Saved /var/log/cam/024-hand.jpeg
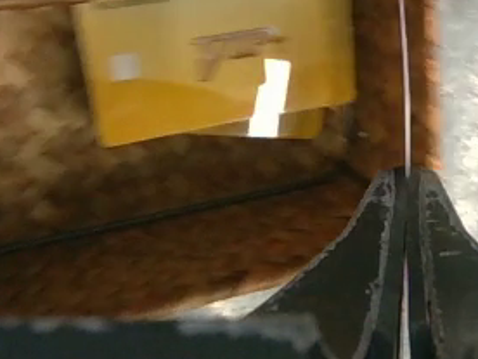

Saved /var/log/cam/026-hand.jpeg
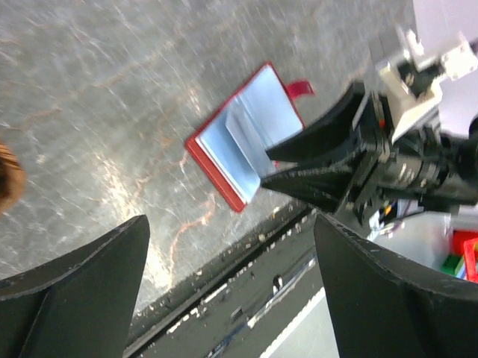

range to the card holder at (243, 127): 363 millimetres
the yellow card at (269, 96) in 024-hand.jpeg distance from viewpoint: 280 millimetres
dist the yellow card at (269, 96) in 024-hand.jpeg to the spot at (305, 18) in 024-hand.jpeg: 32 millimetres
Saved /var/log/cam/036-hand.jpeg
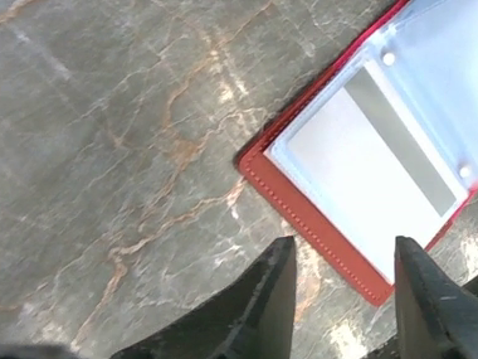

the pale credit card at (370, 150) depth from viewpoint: 238 millimetres
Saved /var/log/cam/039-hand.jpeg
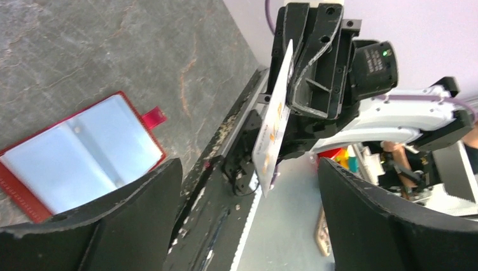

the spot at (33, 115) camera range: 270 millimetres
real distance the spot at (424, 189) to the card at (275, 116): 1593 millimetres
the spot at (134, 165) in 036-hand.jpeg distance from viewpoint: 213 millimetres
